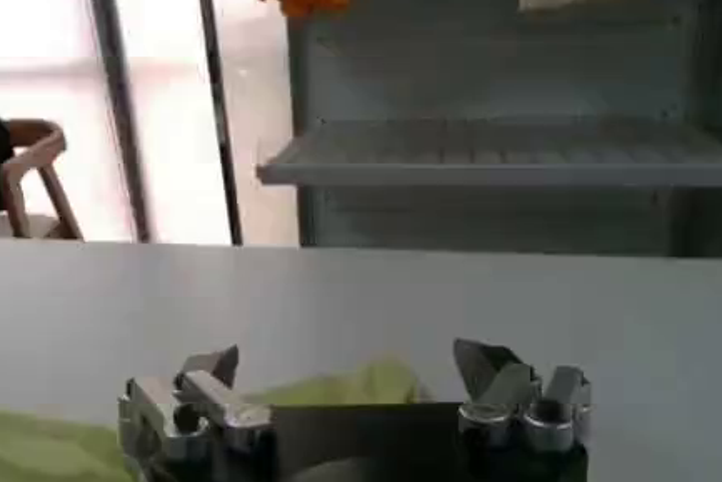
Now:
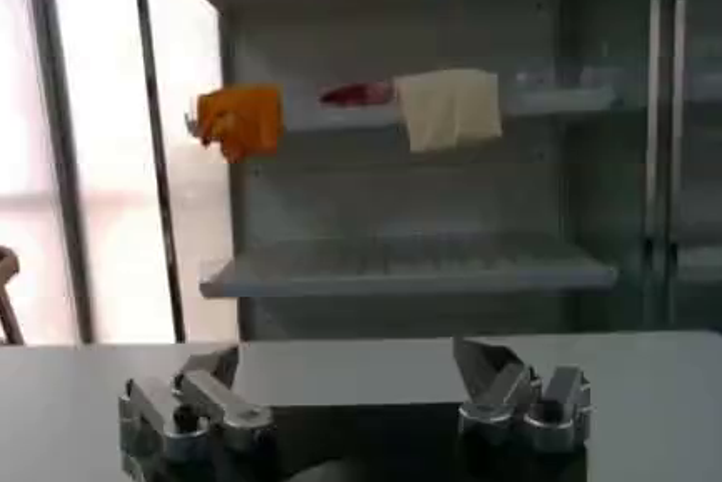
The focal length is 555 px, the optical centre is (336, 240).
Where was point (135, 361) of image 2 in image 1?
[177, 269]
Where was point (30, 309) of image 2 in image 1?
[81, 188]
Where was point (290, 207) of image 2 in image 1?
[360, 81]
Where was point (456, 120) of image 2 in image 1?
out of view
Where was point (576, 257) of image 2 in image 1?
[714, 151]
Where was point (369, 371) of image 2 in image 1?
[489, 304]
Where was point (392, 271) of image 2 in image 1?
[482, 159]
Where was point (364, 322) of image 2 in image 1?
[438, 216]
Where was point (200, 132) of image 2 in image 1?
out of view
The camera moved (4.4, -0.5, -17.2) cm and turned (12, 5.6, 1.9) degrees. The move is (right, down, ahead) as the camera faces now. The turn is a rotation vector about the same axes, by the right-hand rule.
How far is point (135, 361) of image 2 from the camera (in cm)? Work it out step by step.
Match in image 1: (177, 269)
Lens distortion: small
Without the rotation = (177, 269) rotated by (-12, -5.6, -1.9) degrees = (112, 399)
Shift in y = 399 − 361 = 38 px
Pixels from centre = 399 − 240 = 159 px
Depth = (focal length × move down − pixels from centre × move ahead) / shift = (555 × (-0.5) − 159 × (-17.2)) / 38 = (-277.5 − (-2734.8)) / 38 = 2457.3 / 38 = 64.7 cm
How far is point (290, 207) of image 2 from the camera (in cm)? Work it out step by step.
Match in image 1: (360, 81)
Lens distortion: small
Without the rotation = (360, 81) rotated by (-12, -5.6, -1.9) degrees = (302, 202)
Shift in x = 302 − 290 = 12 px
Pixels from centre = 302 − 336 = -34 px
Depth = (focal length × move right − pixels from centre × move ahead) / shift = (555 × 4.4 − (-34) × (-17.2)) / 12 = (2442 − 584.8) / 12 = 1857.2 / 12 = 154.8 cm
